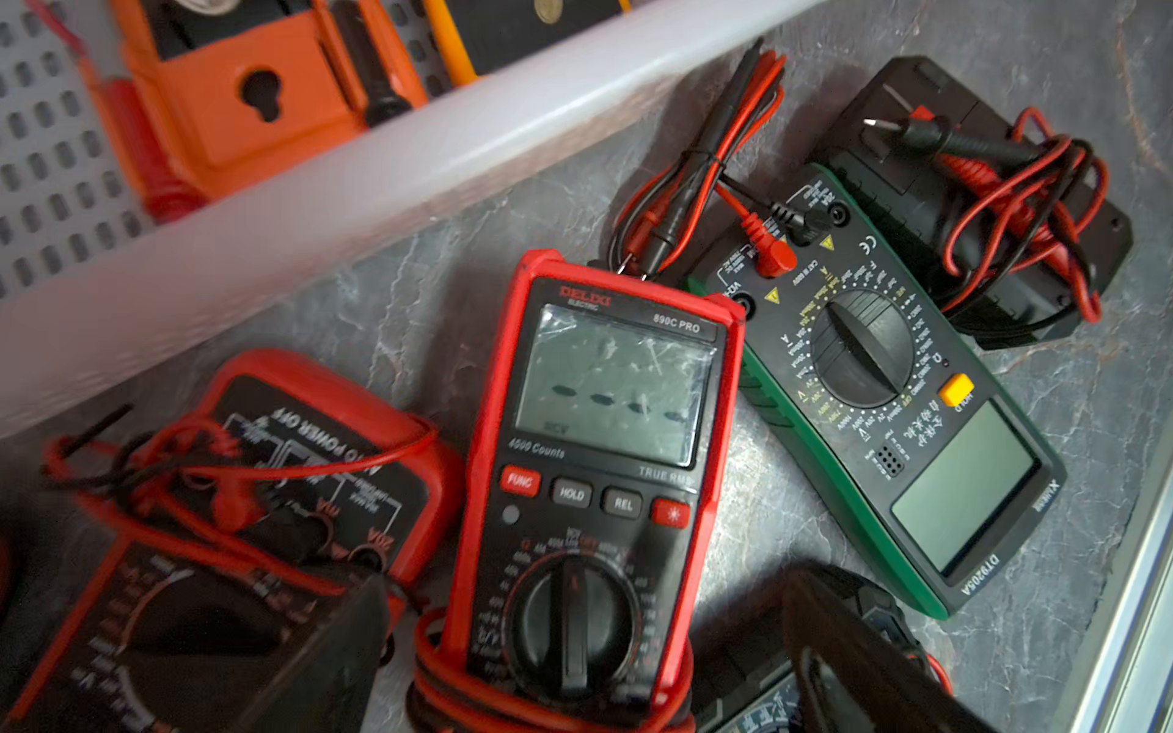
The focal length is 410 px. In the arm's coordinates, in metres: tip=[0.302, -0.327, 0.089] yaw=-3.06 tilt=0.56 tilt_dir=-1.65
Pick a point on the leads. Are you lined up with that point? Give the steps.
Leads: pixel (438, 689)
Spot straight below the gripper: (573, 556)
Gap right in the picture: about -0.037 m
Gap up in the picture: about -0.032 m
Picture right, in the arm's axes = (cos(yaw), sin(yaw)) = (cos(-3.06), sin(-3.06)) = (-0.997, -0.082)
Picture up, in the arm's axes = (-sin(yaw), cos(yaw)) = (0.082, -0.997)
Move = gap right * picture right + gap up * picture up = -0.037 * (-0.997, -0.082) + (-0.032) * (0.082, -0.997) = (0.034, 0.035) m
New position = tip + move = (0.302, -0.327) + (0.034, 0.035) = (0.336, -0.292) m
Length of the move = sqrt(0.034^2 + 0.035^2) = 0.049 m
Lined up (within 0.02 m)? 0.049 >= 0.02, so no
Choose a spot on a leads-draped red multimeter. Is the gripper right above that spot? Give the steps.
Leads-draped red multimeter: pixel (255, 507)
Spot straight below the gripper: (573, 556)
Gap right in the picture: about -0.091 m
Gap up in the picture: about 0.013 m
Picture right, in the arm's axes = (cos(yaw), sin(yaw)) = (cos(-3.06), sin(-3.06)) = (-0.997, -0.082)
Picture up, in the arm's axes = (-sin(yaw), cos(yaw)) = (0.082, -0.997)
Move = gap right * picture right + gap up * picture up = -0.091 * (-0.997, -0.082) + 0.013 * (0.082, -0.997) = (0.092, -0.005) m
New position = tip + move = (0.302, -0.327) + (0.092, -0.005) = (0.394, -0.332) m
Length of the move = sqrt(0.092^2 + (-0.005)^2) = 0.092 m
Lined up (within 0.02 m)? 0.092 >= 0.02, so no
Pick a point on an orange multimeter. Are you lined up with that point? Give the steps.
Orange multimeter: pixel (255, 95)
Spot straight below the gripper: (573, 556)
Gap right in the picture: about -0.089 m
Gap up in the picture: about 0.122 m
Picture right, in the arm's axes = (cos(yaw), sin(yaw)) = (cos(-3.06), sin(-3.06)) = (-0.997, -0.082)
Picture up, in the arm's axes = (-sin(yaw), cos(yaw)) = (0.082, -0.997)
Move = gap right * picture right + gap up * picture up = -0.089 * (-0.997, -0.082) + 0.122 * (0.082, -0.997) = (0.099, -0.114) m
New position = tip + move = (0.302, -0.327) + (0.099, -0.114) = (0.401, -0.441) m
Length of the move = sqrt(0.099^2 + (-0.114)^2) = 0.151 m
Lined up (within 0.02 m)? 0.151 >= 0.02, so no
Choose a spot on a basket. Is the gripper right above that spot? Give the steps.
Basket: pixel (380, 178)
Spot straight below the gripper: (573, 556)
Gap right in the picture: about -0.036 m
Gap up in the picture: about 0.076 m
Picture right, in the arm's axes = (cos(yaw), sin(yaw)) = (cos(-3.06), sin(-3.06)) = (-0.997, -0.082)
Picture up, in the arm's axes = (-sin(yaw), cos(yaw)) = (0.082, -0.997)
Move = gap right * picture right + gap up * picture up = -0.036 * (-0.997, -0.082) + 0.076 * (0.082, -0.997) = (0.042, -0.073) m
New position = tip + move = (0.302, -0.327) + (0.042, -0.073) = (0.344, -0.400) m
Length of the move = sqrt(0.042^2 + (-0.073)^2) = 0.084 m
Lined up (within 0.02 m)? 0.084 >= 0.02, so no
